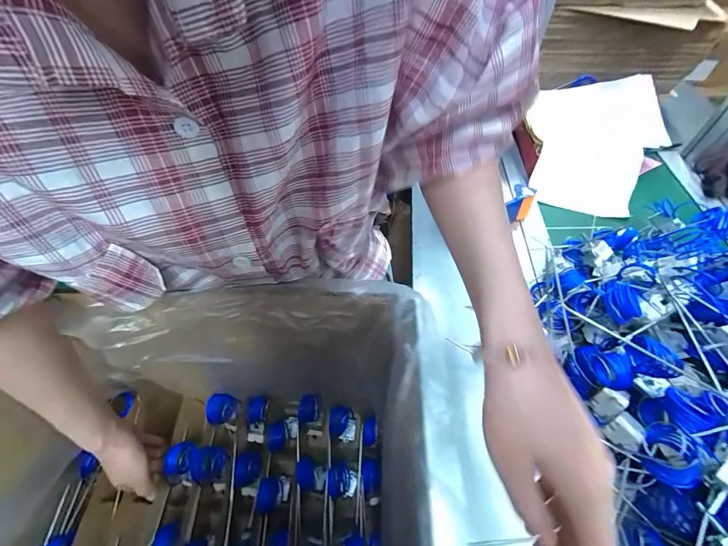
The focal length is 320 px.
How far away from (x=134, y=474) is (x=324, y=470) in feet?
0.844

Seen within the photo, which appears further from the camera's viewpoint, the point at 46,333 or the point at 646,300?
the point at 646,300

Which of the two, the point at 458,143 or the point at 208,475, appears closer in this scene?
the point at 458,143

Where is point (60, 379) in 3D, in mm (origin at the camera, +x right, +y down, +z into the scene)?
(-308, 108, 329)

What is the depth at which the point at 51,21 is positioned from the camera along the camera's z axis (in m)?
0.122

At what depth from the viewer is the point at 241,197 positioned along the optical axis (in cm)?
21.2

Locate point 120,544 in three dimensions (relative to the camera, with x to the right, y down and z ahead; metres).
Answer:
(-0.338, 0.378, 0.451)

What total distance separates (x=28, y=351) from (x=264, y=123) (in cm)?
32.3

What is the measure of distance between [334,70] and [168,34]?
0.274 feet

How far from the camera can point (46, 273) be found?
210 millimetres

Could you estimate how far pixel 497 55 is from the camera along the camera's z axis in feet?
0.676

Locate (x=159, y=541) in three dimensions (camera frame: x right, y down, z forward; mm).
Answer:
(-271, 355, 430)

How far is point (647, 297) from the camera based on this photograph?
41.3cm

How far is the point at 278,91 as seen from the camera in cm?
17.5

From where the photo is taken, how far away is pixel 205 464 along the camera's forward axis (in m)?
0.494

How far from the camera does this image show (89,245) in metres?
0.216

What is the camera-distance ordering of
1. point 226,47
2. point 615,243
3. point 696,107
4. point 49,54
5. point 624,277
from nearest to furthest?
point 49,54
point 226,47
point 624,277
point 615,243
point 696,107

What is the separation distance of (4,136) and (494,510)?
634mm

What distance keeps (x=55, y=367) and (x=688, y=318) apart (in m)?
0.693

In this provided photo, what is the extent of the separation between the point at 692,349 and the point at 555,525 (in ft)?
1.222

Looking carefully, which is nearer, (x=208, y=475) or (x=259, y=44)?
(x=259, y=44)

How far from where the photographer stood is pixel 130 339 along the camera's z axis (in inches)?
12.03

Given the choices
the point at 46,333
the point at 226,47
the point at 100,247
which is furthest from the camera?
the point at 46,333
